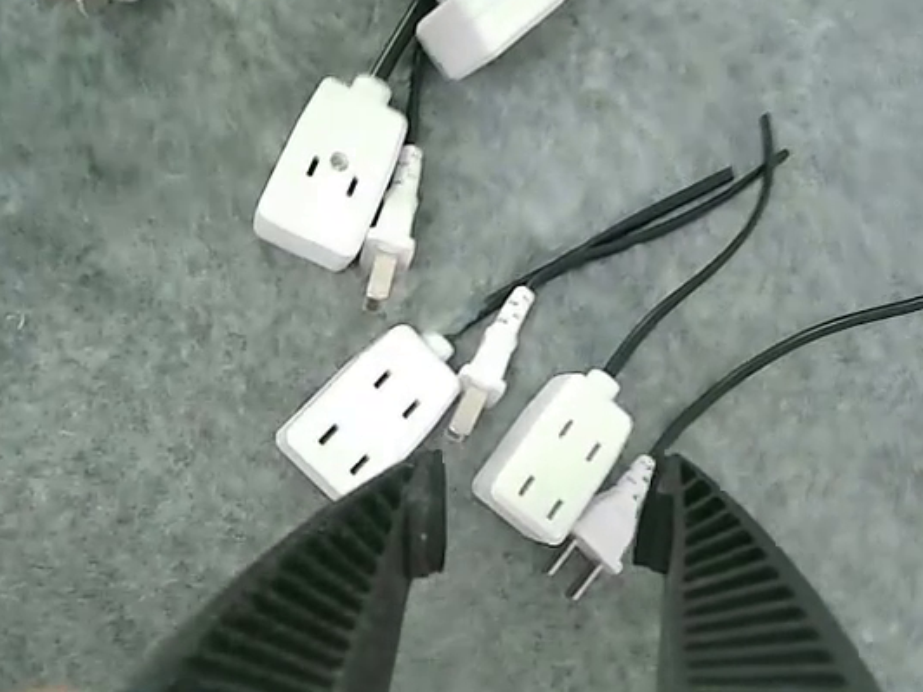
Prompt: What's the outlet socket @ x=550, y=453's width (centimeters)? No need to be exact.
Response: Around 3 cm, I'd say.

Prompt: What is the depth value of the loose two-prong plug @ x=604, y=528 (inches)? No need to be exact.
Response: Its depth is about 10 in.

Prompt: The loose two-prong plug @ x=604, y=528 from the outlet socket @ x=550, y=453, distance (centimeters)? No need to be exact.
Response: About 3 cm.

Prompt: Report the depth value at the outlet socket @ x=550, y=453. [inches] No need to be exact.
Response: Approximately 9 in.

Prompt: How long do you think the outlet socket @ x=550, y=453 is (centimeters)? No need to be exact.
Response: close to 6 cm

